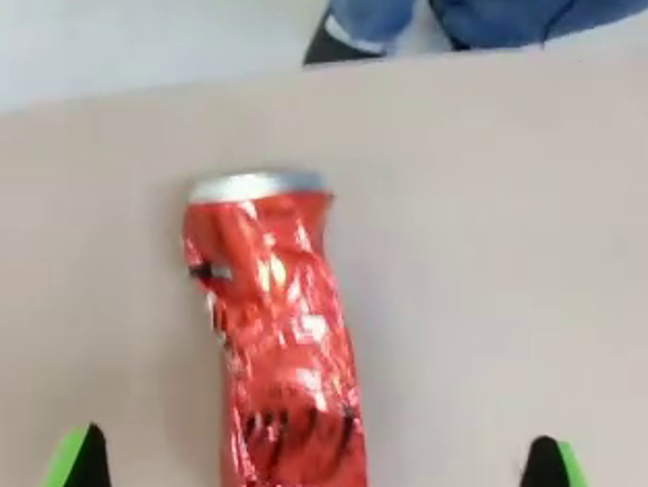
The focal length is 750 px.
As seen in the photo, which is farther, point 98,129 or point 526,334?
point 526,334

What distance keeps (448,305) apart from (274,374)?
0.090m

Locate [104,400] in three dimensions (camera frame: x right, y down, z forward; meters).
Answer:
(-0.083, 0.060, 0.272)

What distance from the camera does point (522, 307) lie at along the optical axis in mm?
302

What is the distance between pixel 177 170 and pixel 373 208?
0.253 ft

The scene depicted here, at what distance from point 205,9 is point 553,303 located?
3.131 ft

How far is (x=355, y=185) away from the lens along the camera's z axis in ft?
0.954

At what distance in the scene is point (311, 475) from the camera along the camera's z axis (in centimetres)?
23.6

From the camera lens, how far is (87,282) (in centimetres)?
27.2

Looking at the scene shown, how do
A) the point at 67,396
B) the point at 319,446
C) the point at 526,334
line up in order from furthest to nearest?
the point at 526,334 → the point at 67,396 → the point at 319,446

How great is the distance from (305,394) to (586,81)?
184 millimetres

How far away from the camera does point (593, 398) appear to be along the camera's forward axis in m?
0.307

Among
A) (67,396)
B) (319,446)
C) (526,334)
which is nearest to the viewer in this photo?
(319,446)

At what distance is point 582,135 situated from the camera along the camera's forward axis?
309 millimetres

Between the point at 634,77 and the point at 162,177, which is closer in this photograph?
the point at 162,177

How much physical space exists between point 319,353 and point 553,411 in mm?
123

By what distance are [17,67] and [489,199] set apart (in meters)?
0.980

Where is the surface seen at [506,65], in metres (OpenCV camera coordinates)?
(0.077, -0.074, 0.303)

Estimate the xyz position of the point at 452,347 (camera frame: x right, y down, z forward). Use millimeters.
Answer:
(52, 41, 296)

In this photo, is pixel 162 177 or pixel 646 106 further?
pixel 646 106

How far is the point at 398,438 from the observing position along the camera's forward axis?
0.291 m

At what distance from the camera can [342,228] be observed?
290 millimetres

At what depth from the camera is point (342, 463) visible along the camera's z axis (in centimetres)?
24.0
